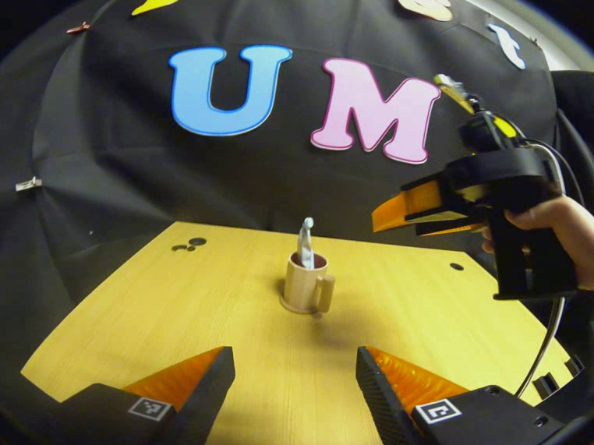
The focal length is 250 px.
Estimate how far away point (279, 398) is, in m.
0.277
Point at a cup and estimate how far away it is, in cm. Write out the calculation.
Position in the image: (308, 293)
Opposite edges: (285, 278), (332, 289)
Size in pixels = √((332 − 285)² + (289 − 278)²) = 48 px
Physical size ≈ 9.2 cm
Distance = focal length × physical size ÷ size in pixels = 250 × 9.2 ÷ 48 = 47.9 cm
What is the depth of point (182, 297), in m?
0.453
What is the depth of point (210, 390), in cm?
9.7
